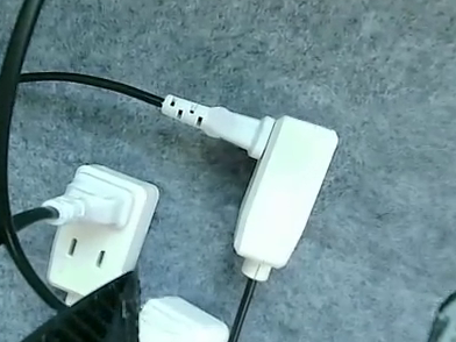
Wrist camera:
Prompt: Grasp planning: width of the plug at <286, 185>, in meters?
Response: around 0.02 meters

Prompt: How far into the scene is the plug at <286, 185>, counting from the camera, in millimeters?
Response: around 166 millimeters

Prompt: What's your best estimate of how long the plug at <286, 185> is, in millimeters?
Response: around 54 millimeters

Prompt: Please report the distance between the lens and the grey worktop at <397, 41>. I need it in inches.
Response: around 7 inches

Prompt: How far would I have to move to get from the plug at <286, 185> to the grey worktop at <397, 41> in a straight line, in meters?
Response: around 0.07 meters

